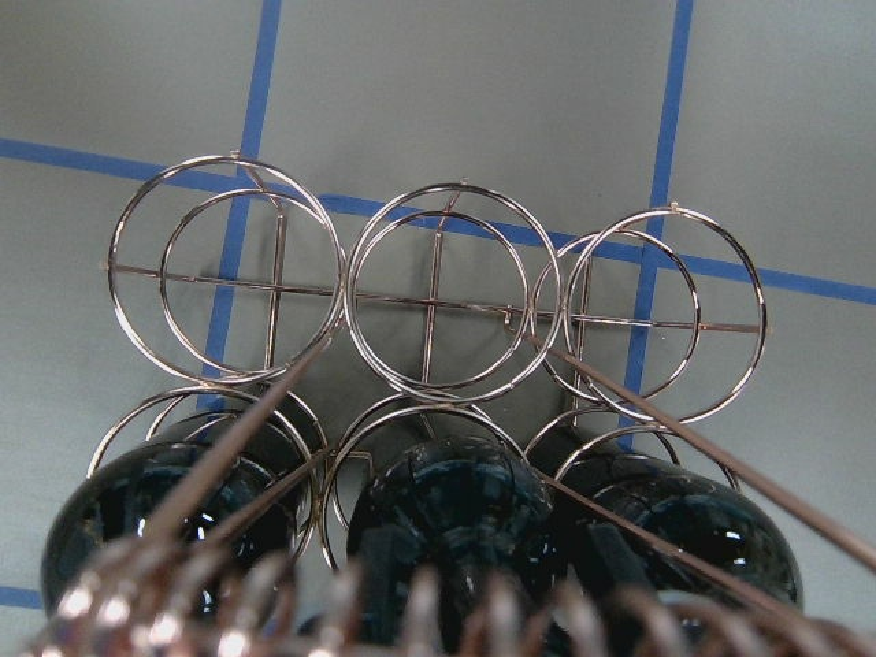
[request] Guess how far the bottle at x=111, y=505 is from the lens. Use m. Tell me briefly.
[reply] Estimated at 0.188 m.
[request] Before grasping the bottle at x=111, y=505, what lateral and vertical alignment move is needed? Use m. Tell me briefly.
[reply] Move the gripper 0.110 m left and 0.004 m up.
